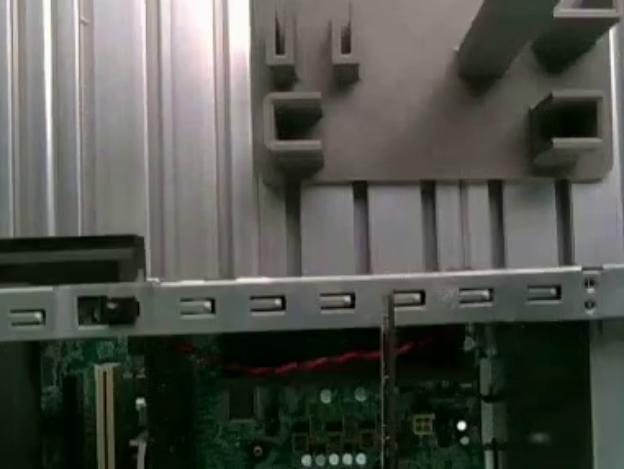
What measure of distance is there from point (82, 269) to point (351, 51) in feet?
0.655

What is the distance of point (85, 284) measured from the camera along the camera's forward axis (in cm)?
22.6

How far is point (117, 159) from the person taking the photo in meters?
0.386

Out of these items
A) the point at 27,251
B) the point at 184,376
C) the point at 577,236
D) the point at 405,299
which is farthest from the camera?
the point at 577,236

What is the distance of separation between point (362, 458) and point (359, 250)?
11.7cm

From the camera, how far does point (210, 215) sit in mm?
381

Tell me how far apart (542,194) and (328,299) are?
0.220m

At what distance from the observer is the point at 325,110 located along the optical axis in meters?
0.379

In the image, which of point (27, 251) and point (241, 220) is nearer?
point (27, 251)

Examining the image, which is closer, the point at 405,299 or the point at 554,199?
the point at 405,299

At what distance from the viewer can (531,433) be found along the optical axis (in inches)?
11.47

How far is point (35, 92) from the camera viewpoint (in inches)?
15.42

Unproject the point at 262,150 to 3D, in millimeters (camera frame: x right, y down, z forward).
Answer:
(-28, -49, 383)

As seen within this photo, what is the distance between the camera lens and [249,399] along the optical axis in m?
0.357

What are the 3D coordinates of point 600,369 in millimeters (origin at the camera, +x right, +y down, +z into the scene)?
(99, 46, 214)

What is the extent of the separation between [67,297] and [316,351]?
0.265ft

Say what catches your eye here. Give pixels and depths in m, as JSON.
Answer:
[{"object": "grey metal box", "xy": [616, 412], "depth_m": 0.212}]

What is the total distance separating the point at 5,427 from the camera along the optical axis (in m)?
0.320
